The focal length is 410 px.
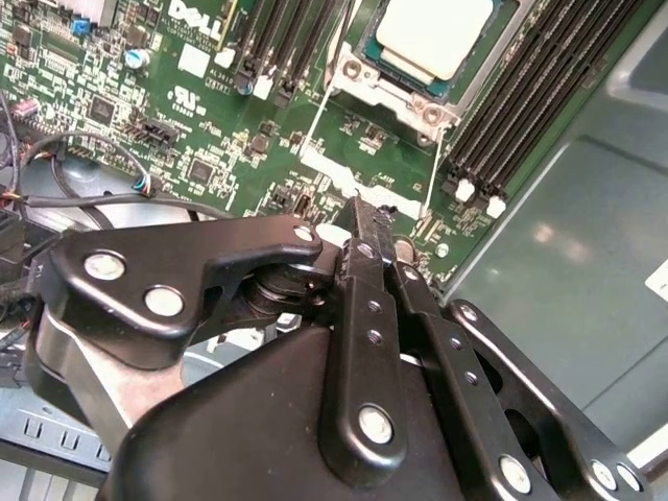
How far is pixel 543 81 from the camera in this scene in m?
0.204

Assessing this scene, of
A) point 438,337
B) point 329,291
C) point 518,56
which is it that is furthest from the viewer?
point 518,56

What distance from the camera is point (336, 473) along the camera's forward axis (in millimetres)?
58

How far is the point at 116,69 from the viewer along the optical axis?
207mm

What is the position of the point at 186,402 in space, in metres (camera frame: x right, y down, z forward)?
(-0.021, 0.022, 0.059)

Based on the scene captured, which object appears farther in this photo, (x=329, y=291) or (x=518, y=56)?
(x=518, y=56)

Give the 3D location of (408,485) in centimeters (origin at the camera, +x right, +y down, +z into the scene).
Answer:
(1.2, 3.6, 6.2)

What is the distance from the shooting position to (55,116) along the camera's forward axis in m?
0.218

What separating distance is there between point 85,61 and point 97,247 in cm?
18.4

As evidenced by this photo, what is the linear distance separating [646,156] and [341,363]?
0.164m

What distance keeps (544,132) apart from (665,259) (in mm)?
100

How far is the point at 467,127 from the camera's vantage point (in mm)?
216

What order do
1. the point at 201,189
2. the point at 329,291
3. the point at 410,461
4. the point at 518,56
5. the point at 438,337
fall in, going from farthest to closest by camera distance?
the point at 201,189, the point at 518,56, the point at 329,291, the point at 438,337, the point at 410,461

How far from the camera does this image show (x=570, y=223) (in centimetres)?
18.7

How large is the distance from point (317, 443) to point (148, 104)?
0.682 feet

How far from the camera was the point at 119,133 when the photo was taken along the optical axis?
8.73 inches

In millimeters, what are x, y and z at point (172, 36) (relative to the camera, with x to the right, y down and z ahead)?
(-78, -104, 200)

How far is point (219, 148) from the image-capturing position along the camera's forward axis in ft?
0.739

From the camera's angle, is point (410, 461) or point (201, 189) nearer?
point (410, 461)

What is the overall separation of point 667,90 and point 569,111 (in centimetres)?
4.3

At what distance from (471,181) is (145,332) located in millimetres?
190

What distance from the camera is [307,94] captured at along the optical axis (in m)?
0.212
